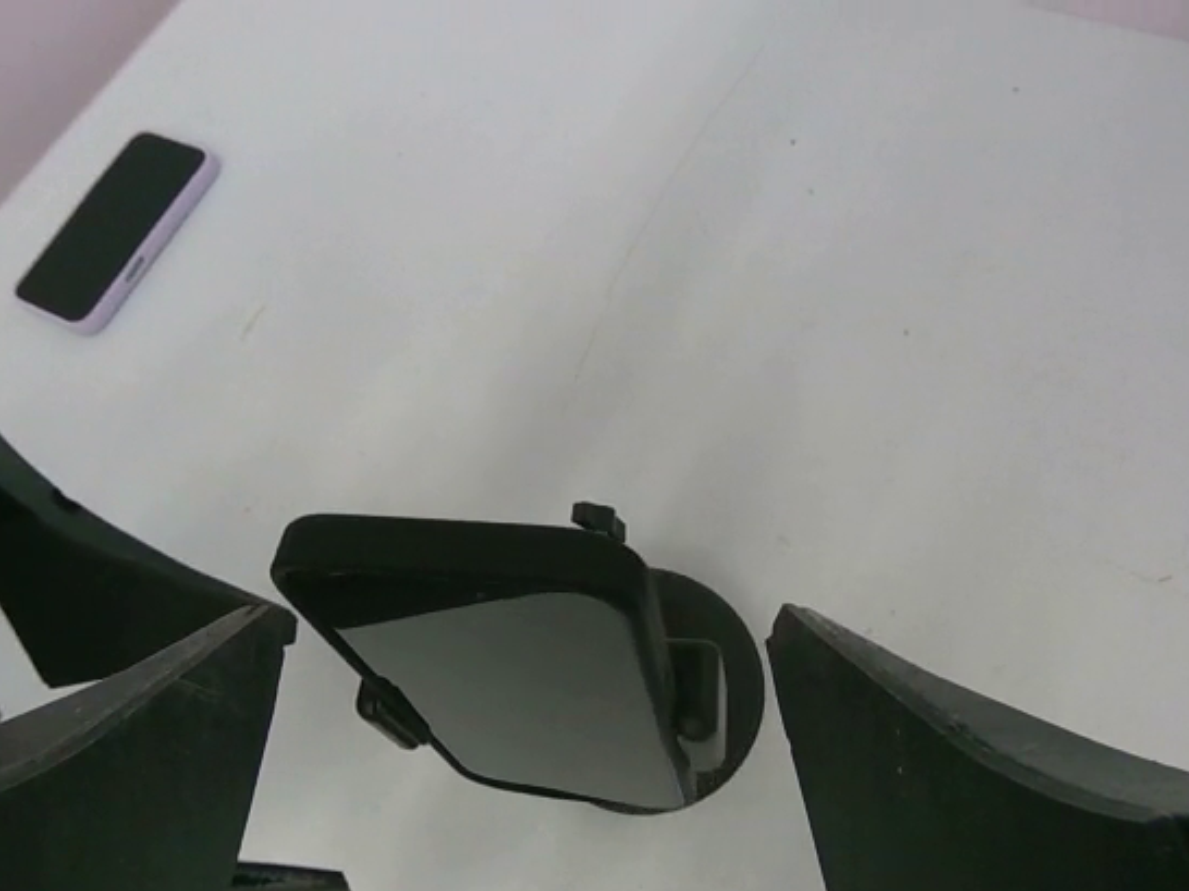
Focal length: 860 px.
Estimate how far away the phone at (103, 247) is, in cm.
58.3
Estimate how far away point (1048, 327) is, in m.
0.426
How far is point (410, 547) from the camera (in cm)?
16.4
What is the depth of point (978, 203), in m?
0.458
